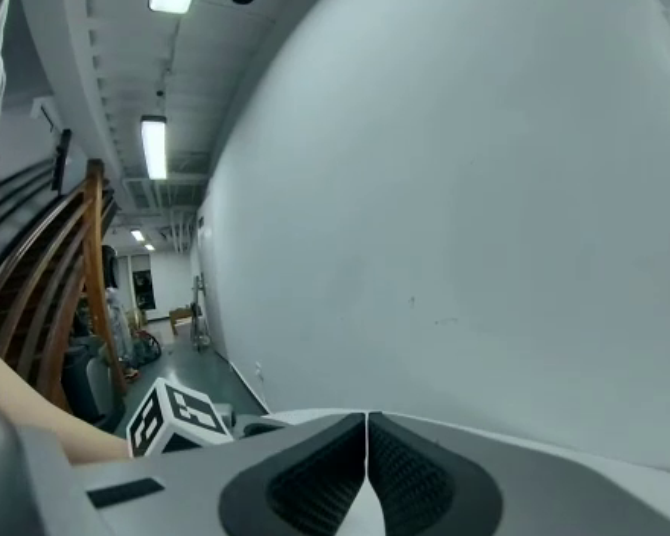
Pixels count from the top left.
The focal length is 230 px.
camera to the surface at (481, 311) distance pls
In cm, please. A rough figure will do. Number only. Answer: 31
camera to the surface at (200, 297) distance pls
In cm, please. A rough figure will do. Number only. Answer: 323
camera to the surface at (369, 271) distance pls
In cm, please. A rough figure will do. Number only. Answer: 51
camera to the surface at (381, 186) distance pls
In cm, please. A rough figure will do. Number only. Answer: 47
